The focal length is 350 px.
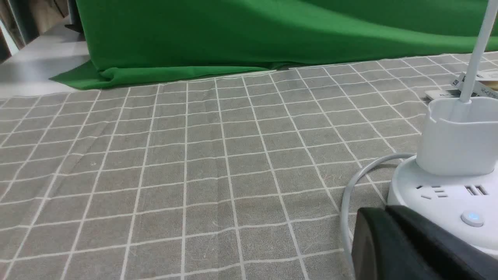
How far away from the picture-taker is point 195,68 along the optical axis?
0.621 m

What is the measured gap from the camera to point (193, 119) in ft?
1.650

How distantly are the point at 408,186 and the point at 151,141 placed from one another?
311mm

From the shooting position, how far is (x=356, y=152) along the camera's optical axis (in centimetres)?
41.1

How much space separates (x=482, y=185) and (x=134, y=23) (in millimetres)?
535

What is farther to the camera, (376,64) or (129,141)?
(376,64)

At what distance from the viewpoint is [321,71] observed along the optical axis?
608 millimetres

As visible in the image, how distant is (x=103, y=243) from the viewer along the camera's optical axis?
1.061 ft

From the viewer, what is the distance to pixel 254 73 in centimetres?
62.7

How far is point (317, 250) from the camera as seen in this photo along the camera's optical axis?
0.983 feet

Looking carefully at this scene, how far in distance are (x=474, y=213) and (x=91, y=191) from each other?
0.368 m

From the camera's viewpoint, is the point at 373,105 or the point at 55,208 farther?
the point at 373,105

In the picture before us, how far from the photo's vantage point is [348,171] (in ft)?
1.255

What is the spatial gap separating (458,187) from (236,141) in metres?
0.247

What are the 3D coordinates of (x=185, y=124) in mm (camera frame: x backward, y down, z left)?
(-494, -28, 92)

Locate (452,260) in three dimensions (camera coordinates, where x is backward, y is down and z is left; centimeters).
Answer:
(-8.3, 2.7, -4.8)

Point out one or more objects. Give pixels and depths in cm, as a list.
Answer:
- lit button (472, 218): 27.7 cm

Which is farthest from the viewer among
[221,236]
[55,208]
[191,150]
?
[191,150]
